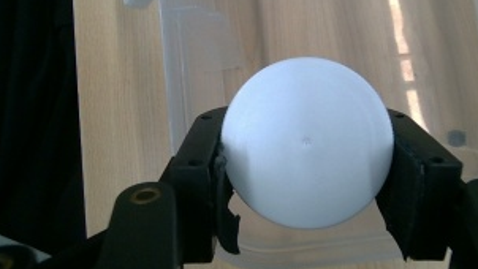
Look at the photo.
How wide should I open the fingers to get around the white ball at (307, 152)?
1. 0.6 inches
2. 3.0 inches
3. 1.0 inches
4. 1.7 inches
4
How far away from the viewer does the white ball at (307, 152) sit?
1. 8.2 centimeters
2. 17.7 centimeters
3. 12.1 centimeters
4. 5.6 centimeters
1
